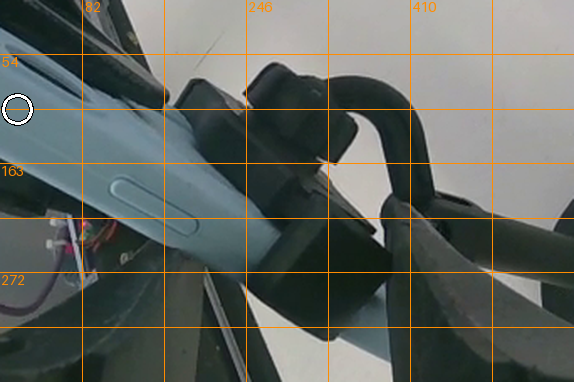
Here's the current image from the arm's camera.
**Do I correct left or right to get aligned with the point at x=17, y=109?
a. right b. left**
b

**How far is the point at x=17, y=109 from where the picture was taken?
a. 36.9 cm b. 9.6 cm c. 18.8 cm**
b

